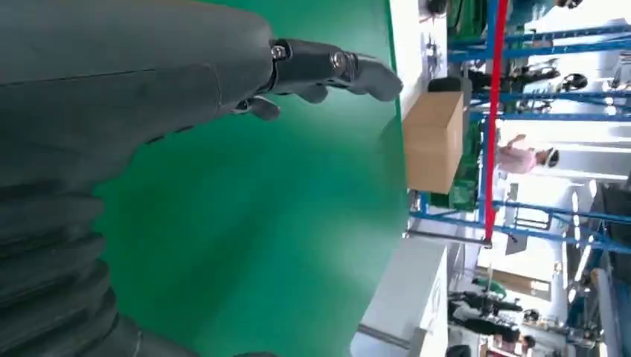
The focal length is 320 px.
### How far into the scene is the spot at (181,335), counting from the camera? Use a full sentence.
The spot at (181,335) lies at roughly 31.6 cm from the camera.

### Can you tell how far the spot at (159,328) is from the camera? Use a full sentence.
The spot at (159,328) has a depth from the camera of 29.4 cm.

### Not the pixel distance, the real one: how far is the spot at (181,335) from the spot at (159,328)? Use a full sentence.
The estimated distance from the spot at (159,328) to the spot at (181,335) is 3.0 cm.

